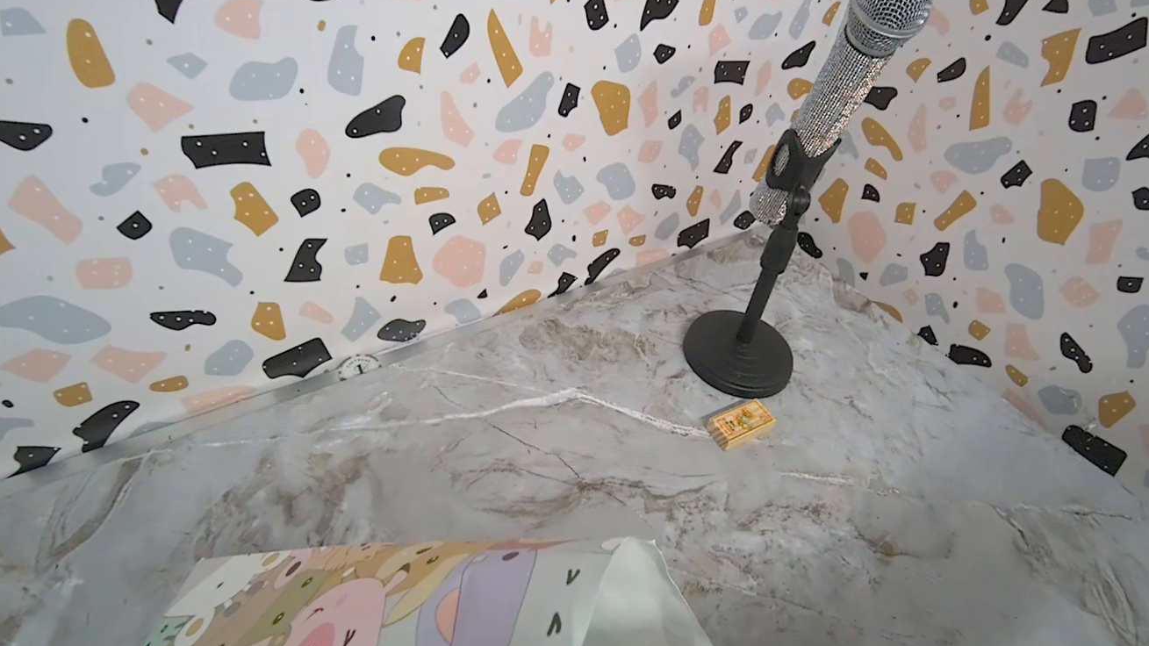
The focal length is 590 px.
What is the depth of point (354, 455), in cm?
49.0
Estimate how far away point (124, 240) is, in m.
0.411
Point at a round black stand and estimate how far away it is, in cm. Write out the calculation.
Position in the image: (750, 369)
Edges: (687, 332), (790, 377)
Span in pixels = √((790 - 687)² + (377 - 332)²) = 112 px
True span ≈ 11.2 cm
Distance = focal length · true span / span in pixels = 590 · 11.2 / 112 = 59.0 cm
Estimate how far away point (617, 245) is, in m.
0.710
